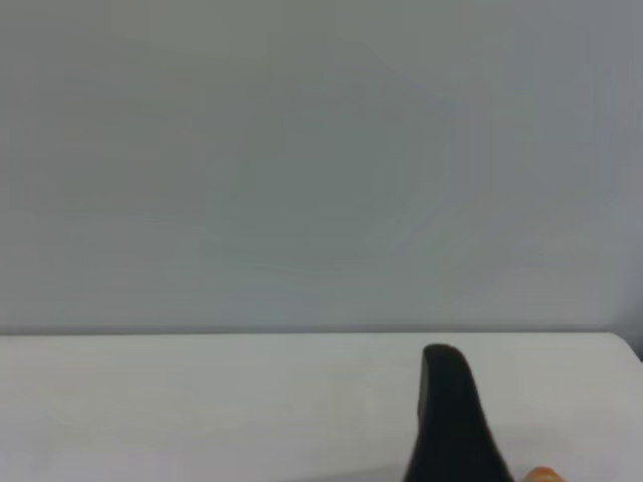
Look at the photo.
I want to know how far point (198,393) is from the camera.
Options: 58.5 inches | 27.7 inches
27.7 inches
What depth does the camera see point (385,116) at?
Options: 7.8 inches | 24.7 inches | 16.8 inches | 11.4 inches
24.7 inches
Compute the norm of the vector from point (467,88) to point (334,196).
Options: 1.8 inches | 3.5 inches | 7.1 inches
7.1 inches
